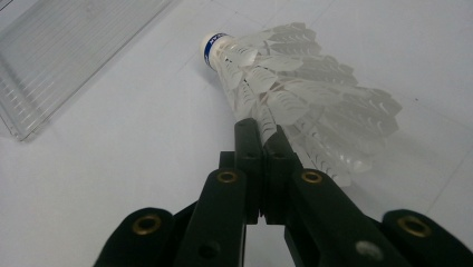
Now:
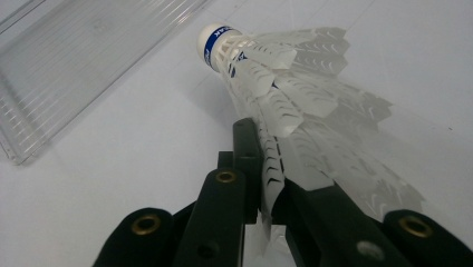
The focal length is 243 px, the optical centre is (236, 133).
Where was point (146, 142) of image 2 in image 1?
[136, 118]
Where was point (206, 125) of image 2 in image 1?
[192, 101]
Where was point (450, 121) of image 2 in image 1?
[418, 93]
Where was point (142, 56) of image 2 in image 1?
[132, 37]
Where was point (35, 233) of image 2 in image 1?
[38, 200]
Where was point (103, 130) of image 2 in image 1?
[97, 108]
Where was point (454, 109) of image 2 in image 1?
[423, 82]
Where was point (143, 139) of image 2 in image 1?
[133, 115]
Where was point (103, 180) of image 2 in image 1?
[97, 153]
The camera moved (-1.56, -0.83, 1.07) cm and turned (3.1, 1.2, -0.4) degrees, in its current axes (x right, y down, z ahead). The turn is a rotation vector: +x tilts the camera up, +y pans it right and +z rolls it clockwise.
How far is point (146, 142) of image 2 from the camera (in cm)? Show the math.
Match in image 1: (136, 118)
Lens distortion: small
Corrected for the turn = (136, 118) rotated by (-3.1, -1.2, 0.4) degrees = (130, 130)
Parallax in x = 130 - 146 = -16 px
Pixels from centre = 130 - 236 = -106 px
Depth = (focal length * move right - pixels from centre * move ahead) / parallax = (243 * (-1.56) - (-106) * 1.07) / (-16) = (-379.08 - (-113.42)) / (-16) = -265.66 / (-16) = 16.6 cm
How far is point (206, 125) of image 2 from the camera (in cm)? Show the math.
Match in image 1: (192, 101)
Lens distortion: small
Corrected for the turn = (192, 101) rotated by (-3.1, -1.2, 0.4) degrees = (187, 114)
Parallax in x = 187 - 206 = -19 px
Pixels from centre = 187 - 236 = -49 px
Depth = (focal length * move right - pixels from centre * move ahead) / parallax = (243 * (-1.56) - (-49) * 1.07) / (-19) = (-379.08 - (-52.43)) / (-19) = -326.65 / (-19) = 17.2 cm
